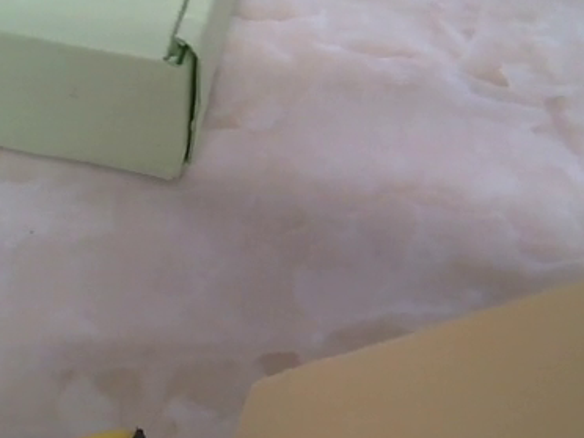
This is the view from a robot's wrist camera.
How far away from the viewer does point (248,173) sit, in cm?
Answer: Point (248,173) sits about 16 centimeters away.
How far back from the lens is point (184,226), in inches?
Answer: About 6 inches from the camera.
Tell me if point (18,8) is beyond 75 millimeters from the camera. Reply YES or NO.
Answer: YES
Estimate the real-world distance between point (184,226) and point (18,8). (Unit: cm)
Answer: Looks like 6 centimeters.
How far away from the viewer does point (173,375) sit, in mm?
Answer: It's roughly 132 millimeters from the lens.
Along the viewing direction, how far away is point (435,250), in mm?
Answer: About 161 millimeters from the camera.
